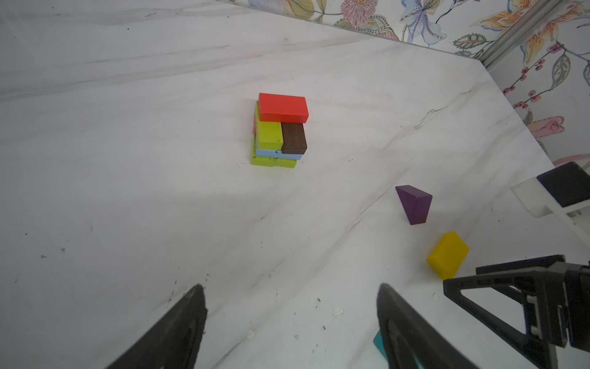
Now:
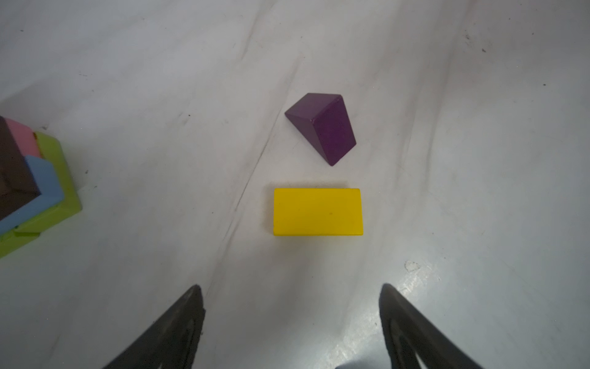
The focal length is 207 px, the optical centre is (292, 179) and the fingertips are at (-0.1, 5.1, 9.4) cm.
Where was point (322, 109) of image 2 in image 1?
[422, 196]
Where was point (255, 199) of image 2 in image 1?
[371, 215]
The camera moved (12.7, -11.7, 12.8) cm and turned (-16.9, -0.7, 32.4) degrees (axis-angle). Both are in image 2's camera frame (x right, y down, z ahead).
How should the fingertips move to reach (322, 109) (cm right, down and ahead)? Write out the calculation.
In image 1: (422, 196)
Lens distortion: small
Corrected for the turn = (422, 196) rotated by (16.9, 0.7, -32.4) degrees = (405, 57)
Shift in x = 405 − 322 = 83 px
Pixels from centre = 405 − 292 = 113 px
Depth = (focal length × move right − pixels from centre × move ahead) / shift = (207 × 12.7 − 113 × 12.8) / 83 = (2628.9 − 1446.4) / 83 = 1182.5 / 83 = 14.2 cm
Right of the camera ≈ 2.1 cm
Down from the camera ≈ -4.4 cm
Offset = (right, down, depth) − fingertips = (2.1, -4.4, 14.2) − (-0.1, 5.1, 9.4) = (2.2, -9.5, 4.8) cm
Between the fingers? no
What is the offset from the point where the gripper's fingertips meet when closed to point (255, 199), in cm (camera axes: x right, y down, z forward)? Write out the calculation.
In image 1: (371, 215)
Lens distortion: small
Corrected for the turn = (371, 215) rotated by (16.9, 0.7, -32.4) degrees = (366, 106)
Shift in x = 366 − 255 = 111 px
Pixels from centre = 366 − 292 = 74 px
Depth = (focal length × move right − pixels from centre × move ahead) / shift = (207 × 12.7 − 74 × 12.8) / 111 = (2628.9 − 947.2) / 111 = 1681.7 / 111 = 15.2 cm
Right of the camera = (x − centre x) × depth / focal length = (255 − 292) × 15.2 / 207 = -2.7 cm
Down from the camera = (y − centre y) × depth / focal length = (199 − 179) × 15.2 / 207 = 1.5 cm
Offset = (right, down, depth) − fingertips = (-2.7, 1.5, 15.2) − (-0.1, 5.1, 9.4) = (-2.6, -3.6, 5.8) cm
Between the fingers? no
